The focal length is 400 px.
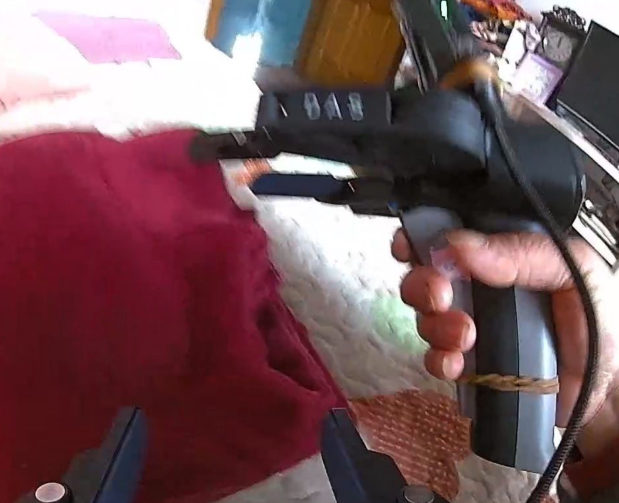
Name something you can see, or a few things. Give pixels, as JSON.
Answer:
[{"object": "maroon garment", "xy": [106, 299]}]

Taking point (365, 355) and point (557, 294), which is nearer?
point (557, 294)

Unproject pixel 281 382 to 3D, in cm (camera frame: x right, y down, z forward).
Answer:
(-1.4, 7.0, 20.9)

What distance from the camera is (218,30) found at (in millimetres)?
2612

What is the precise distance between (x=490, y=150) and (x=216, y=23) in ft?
9.093

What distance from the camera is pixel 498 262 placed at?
133 mm

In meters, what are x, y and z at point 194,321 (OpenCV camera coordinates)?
(-0.063, 0.038, 0.214)

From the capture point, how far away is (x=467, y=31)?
0.486 ft

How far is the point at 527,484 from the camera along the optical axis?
0.779 feet

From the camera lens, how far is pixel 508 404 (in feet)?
0.460

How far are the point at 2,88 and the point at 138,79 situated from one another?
0.255 meters

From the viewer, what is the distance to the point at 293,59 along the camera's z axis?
3.170 metres

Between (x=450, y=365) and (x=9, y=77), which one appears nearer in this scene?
(x=450, y=365)

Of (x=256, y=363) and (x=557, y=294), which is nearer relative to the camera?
(x=557, y=294)

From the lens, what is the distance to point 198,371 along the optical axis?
199mm

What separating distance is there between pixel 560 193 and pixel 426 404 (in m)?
0.189

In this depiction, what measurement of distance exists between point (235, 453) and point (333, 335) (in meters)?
0.124

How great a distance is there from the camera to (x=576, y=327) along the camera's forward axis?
0.431ft
